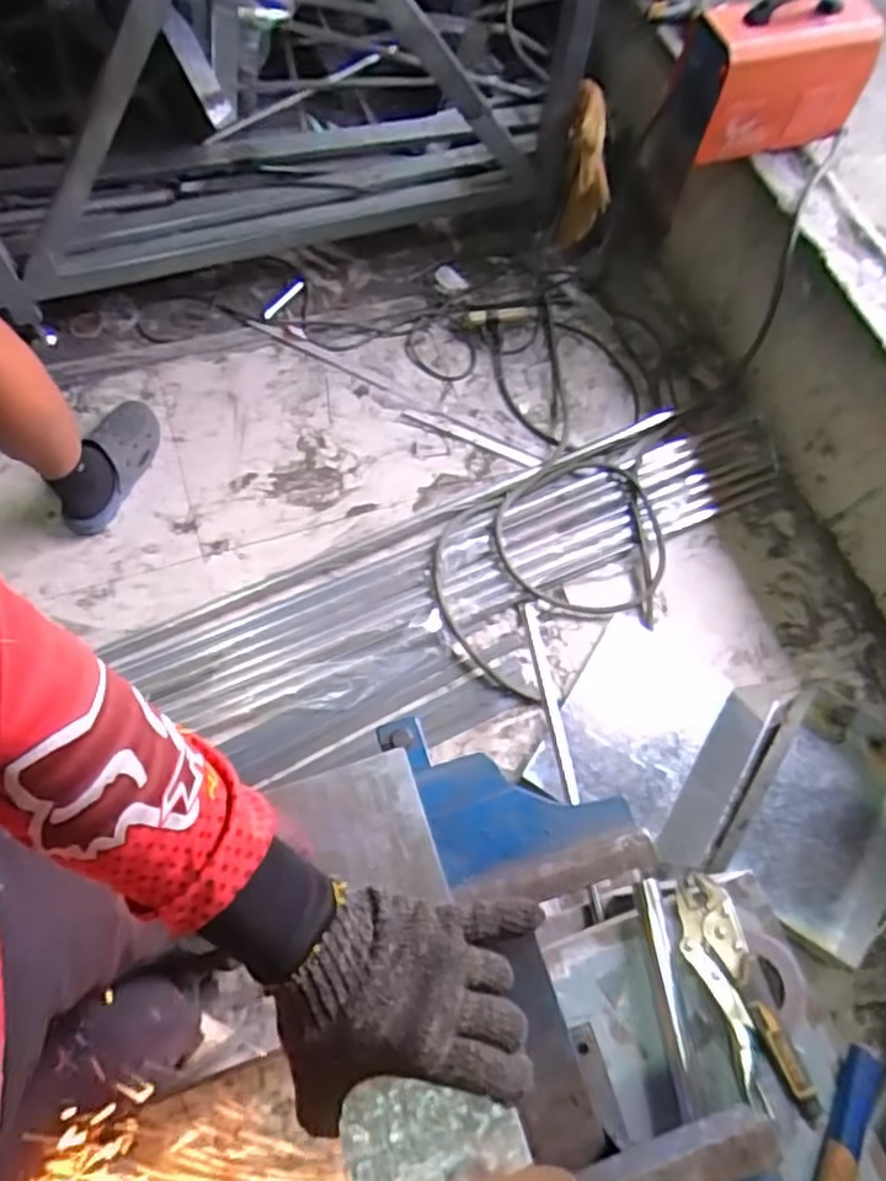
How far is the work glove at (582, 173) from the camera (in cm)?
161.4
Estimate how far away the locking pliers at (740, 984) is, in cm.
68.5
